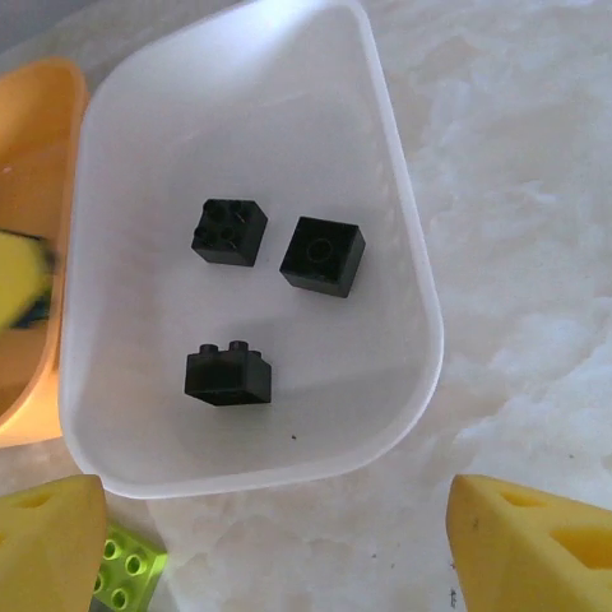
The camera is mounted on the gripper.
Q1. Tell me whether the white container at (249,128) is left or right of the end effector.
A1. Left.

Q2. what is distance of the white container to the camera
[meters] A rough figure will do.
A2. 0.32 m.

